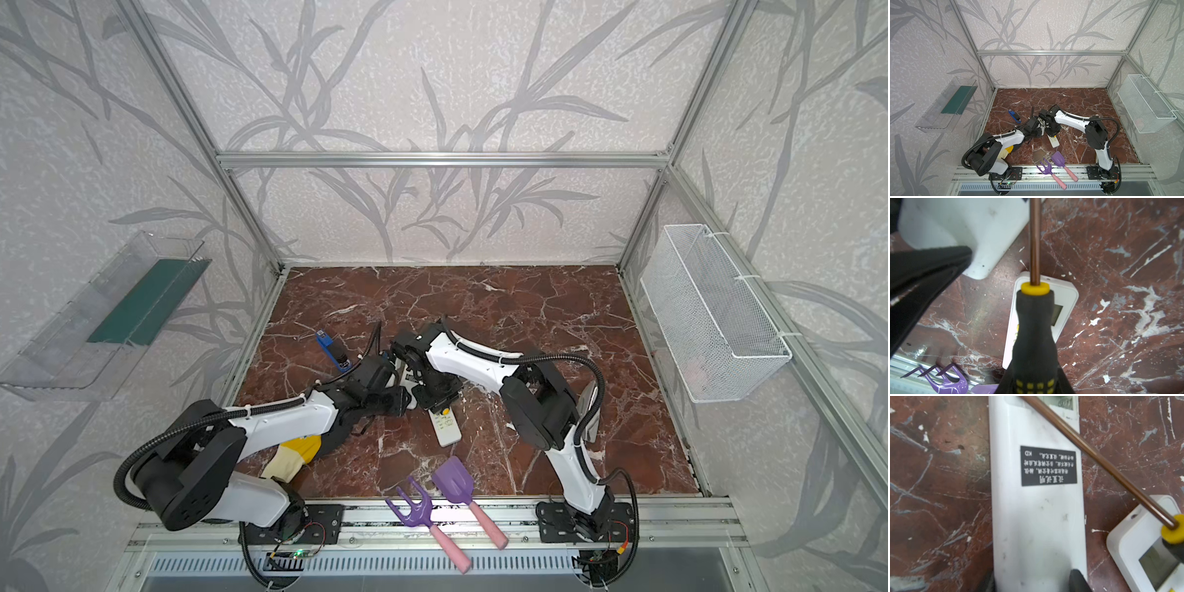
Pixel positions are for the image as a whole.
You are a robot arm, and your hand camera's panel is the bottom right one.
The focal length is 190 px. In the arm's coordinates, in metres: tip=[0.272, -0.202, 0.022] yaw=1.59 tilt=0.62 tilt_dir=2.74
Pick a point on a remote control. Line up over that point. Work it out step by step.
Remote control: at (1037, 529)
Spot straight below the gripper: (1033, 583)
Error right in the picture ≈ -0.001 m
Error up in the picture ≈ 0.027 m
Picture right, in the arm's axes = (cos(yaw), sin(yaw)) = (cos(1.59), sin(1.59)) = (-0.019, 1.000)
Picture up, in the arm's axes = (-sin(yaw), cos(yaw)) = (-1.000, -0.019)
Move = error right × picture right + error up × picture up = -0.001 × (-0.019, 1.000) + 0.027 × (-1.000, -0.019) = (-0.027, -0.002) m
New position = tip + move = (0.272, -0.202) + (-0.027, -0.002) = (0.245, -0.204) m
Length of the move = √((-0.027)² + (-0.002)²) = 0.027 m
Lined up to begin with (within 0.02 m)? 0.027 ≥ 0.02, so no
